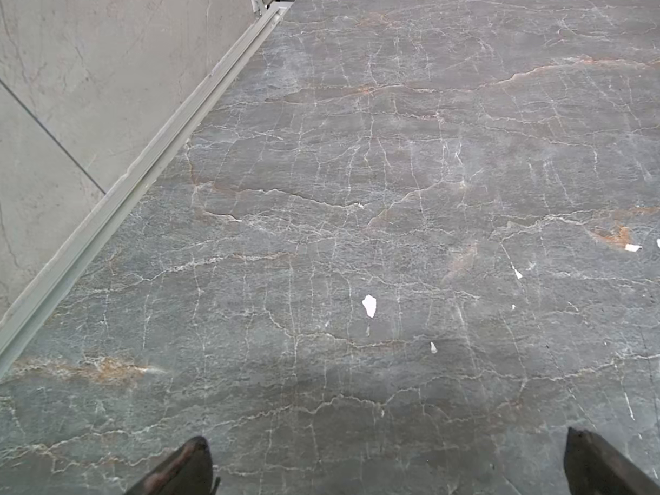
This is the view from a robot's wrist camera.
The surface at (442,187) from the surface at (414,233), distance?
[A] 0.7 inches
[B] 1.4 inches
B
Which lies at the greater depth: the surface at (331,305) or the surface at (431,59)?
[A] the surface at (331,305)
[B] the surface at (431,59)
B
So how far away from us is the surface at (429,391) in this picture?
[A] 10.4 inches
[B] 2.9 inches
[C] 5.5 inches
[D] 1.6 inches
C
